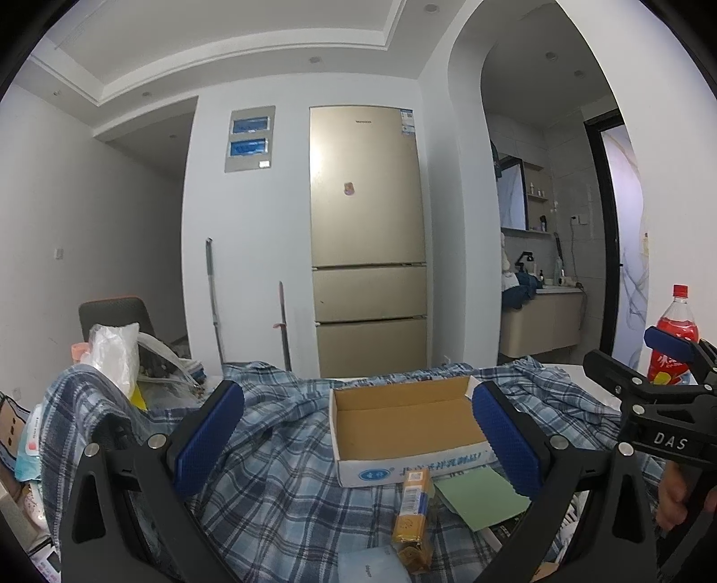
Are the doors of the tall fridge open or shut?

They are shut.

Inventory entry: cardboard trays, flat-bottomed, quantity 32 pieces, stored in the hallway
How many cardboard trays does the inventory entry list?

The entry lists 32 pieces.

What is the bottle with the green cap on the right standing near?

Its cap is red, and it's near the gripper on the right.

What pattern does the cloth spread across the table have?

A blue plaid pattern.

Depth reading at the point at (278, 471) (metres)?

0.25 metres

